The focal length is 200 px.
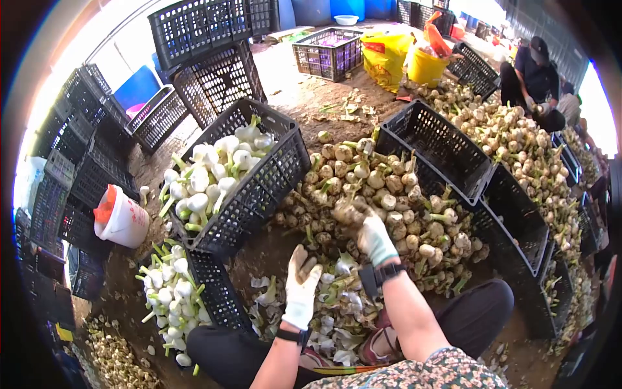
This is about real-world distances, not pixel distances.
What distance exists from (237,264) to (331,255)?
0.371m

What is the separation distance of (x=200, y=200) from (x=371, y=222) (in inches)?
17.32

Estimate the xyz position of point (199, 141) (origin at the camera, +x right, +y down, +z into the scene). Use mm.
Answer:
(-395, -205, 553)

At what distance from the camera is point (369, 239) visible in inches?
17.43

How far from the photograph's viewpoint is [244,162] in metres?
0.522

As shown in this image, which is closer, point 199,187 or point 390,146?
point 199,187

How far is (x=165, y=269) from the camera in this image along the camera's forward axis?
0.473 meters

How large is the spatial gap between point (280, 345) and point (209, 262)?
45.4 cm

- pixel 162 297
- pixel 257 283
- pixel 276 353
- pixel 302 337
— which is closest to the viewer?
pixel 276 353

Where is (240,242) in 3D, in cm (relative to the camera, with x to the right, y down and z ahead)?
(-26.9, 13.3, 63.9)

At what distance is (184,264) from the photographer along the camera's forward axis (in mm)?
490

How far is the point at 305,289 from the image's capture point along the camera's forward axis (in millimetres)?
360

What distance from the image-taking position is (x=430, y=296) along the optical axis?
60.0cm

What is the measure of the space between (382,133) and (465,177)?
0.482 meters

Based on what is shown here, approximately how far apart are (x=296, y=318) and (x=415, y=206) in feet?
1.626

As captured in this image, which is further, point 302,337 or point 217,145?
point 217,145

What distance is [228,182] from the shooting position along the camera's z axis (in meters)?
0.475

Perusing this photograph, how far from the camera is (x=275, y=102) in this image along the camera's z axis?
0.915 meters

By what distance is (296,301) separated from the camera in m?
0.351

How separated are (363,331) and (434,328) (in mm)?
361

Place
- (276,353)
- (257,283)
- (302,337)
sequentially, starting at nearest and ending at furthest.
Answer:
(276,353), (302,337), (257,283)

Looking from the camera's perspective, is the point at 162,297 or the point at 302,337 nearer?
the point at 302,337

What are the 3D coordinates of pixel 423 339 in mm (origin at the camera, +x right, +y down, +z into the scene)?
(183, 238, 255)
